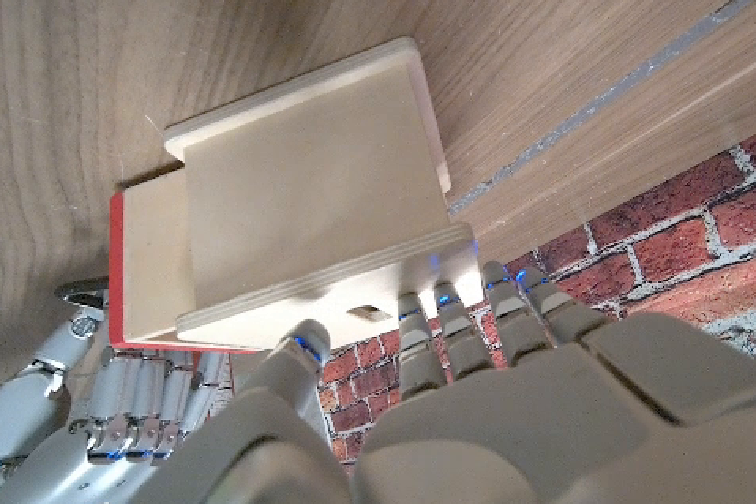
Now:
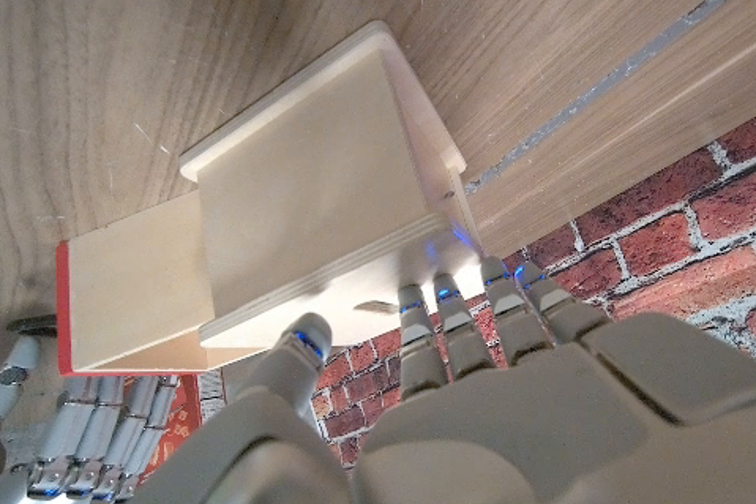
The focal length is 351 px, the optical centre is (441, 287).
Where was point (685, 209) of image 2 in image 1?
[704, 214]
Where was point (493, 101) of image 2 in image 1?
[508, 100]
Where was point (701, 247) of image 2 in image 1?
[720, 254]
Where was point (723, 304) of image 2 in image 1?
[741, 314]
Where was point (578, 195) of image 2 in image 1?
[593, 196]
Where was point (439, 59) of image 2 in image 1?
[453, 55]
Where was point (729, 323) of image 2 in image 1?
[747, 334]
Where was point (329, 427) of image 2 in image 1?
[335, 421]
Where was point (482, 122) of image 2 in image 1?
[496, 120]
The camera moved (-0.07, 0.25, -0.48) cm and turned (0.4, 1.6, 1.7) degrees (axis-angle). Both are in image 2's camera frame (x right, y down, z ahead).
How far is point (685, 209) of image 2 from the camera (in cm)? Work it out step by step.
Same point in image 1: (704, 214)
Lens distortion: small
With the camera's turn undone = (704, 214) rotated by (-0.4, -1.6, -1.7) degrees = (686, 211)
Parallax in y = 211 - 209 = 2 px, too small to triangulate
Depth ~ 45.9 cm
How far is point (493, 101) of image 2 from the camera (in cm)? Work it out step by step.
Same point in image 1: (508, 100)
Lens distortion: small, but non-square pixels can throw off triangulation
Depth ~ 23.9 cm
